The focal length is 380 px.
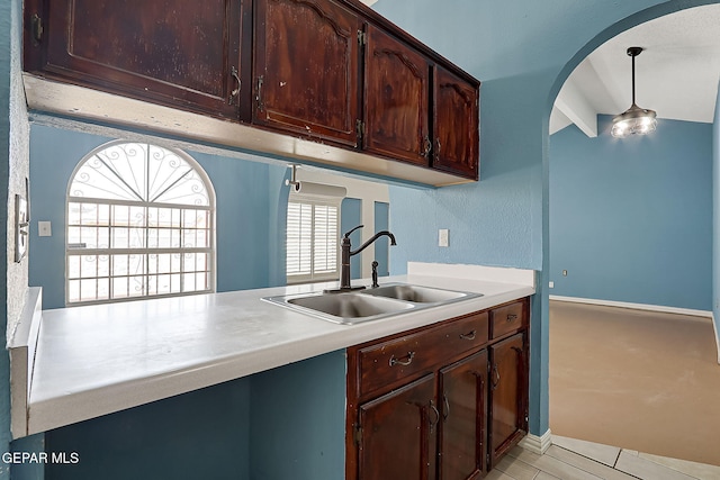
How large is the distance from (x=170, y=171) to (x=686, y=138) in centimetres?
768

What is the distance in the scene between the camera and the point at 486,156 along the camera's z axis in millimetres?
2357

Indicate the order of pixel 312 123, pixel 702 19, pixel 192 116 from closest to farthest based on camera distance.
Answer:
1. pixel 192 116
2. pixel 312 123
3. pixel 702 19

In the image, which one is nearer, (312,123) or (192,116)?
(192,116)

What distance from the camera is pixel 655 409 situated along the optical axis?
265 centimetres

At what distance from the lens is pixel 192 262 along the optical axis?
16.8ft

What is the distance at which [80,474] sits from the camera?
1.10 metres

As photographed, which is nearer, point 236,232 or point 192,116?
point 192,116

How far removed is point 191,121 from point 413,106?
1068 mm

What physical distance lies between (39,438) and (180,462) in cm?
78

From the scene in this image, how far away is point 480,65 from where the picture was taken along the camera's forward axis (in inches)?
94.7

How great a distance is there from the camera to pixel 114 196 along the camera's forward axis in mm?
4426

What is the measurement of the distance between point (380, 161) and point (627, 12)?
1466 mm

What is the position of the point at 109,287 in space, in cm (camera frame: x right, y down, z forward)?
(-294, 55, 440)

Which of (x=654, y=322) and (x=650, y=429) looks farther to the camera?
(x=654, y=322)

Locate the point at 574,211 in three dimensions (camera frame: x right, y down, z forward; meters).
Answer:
(4.01, -0.53, 7.01)

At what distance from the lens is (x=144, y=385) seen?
0.70 metres

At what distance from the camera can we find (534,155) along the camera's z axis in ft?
7.14

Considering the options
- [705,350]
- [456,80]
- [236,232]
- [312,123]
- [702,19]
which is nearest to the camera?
[312,123]

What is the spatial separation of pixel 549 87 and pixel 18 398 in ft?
8.25

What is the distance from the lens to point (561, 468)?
194 cm

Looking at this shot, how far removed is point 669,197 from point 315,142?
6.93 m

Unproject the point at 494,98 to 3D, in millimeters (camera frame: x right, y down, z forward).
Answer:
(834, -880, 2328)
